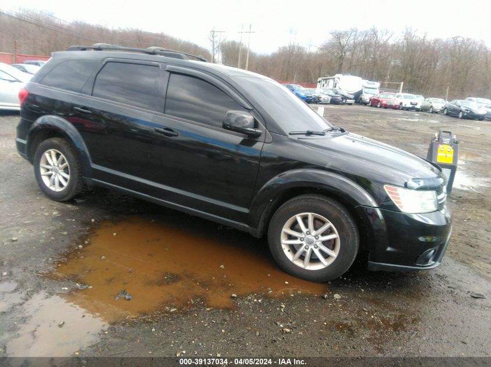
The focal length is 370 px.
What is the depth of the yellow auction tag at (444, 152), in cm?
623.8
